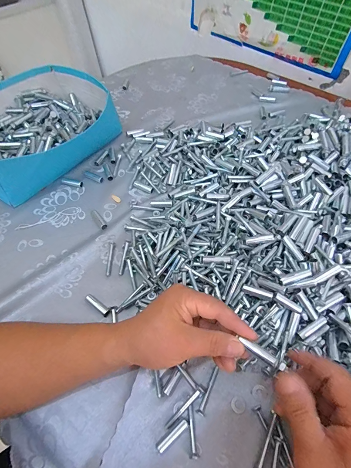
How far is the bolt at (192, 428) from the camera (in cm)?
28.9
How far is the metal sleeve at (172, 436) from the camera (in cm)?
28.7
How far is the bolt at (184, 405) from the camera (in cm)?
29.8
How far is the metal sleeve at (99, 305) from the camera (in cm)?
36.6
